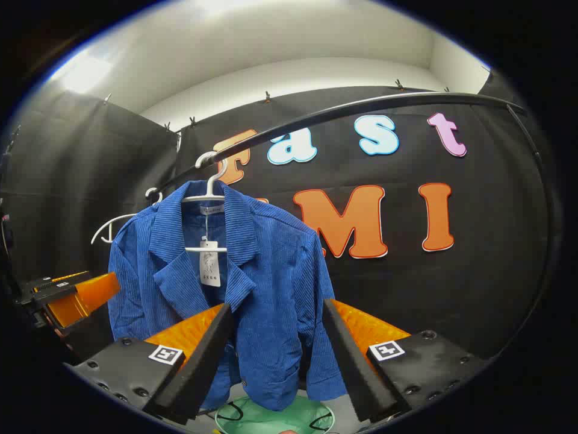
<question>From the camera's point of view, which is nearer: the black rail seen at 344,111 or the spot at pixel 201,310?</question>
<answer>black rail seen at 344,111</answer>
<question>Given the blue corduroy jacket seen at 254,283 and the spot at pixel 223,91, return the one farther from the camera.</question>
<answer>spot at pixel 223,91</answer>
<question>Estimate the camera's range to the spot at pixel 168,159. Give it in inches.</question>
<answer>42</answer>
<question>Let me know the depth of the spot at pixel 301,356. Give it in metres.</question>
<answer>0.32</answer>
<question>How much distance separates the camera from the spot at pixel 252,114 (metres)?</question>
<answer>0.97</answer>
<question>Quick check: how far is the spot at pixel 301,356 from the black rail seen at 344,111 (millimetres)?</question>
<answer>500</answer>
